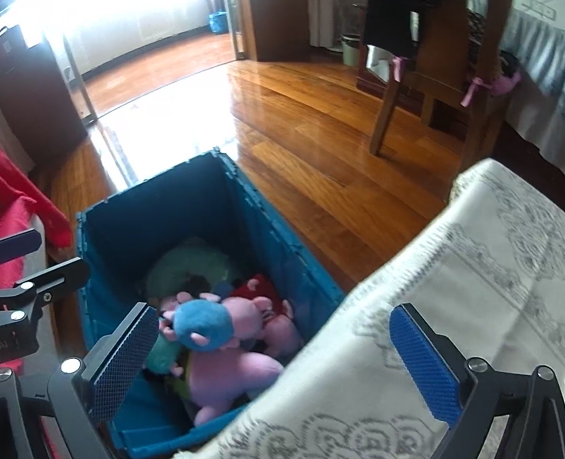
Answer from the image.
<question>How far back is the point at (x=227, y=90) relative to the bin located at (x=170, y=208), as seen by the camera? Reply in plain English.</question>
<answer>The range offset of the point at (x=227, y=90) beyond the bin located at (x=170, y=208) is 0.97 m.</answer>
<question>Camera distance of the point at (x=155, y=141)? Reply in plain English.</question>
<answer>Looking through the camera, the point at (x=155, y=141) is about 1.32 m away.</answer>
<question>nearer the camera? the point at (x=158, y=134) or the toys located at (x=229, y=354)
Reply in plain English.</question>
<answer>The point at (x=158, y=134) and the toys located at (x=229, y=354) differ in depth, and the closer of them is the toys located at (x=229, y=354).</answer>
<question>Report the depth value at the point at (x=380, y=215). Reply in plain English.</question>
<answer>Along the camera's viewing axis, the point at (x=380, y=215) is 0.88 m out.</answer>
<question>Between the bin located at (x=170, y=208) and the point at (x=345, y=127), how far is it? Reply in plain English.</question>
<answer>The Euclidean distance from the point at (x=345, y=127) to the bin located at (x=170, y=208) measures 0.90 m.</answer>
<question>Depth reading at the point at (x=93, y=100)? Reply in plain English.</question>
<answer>The distance between the camera and the point at (x=93, y=100) comes out to 2.03 m.</answer>
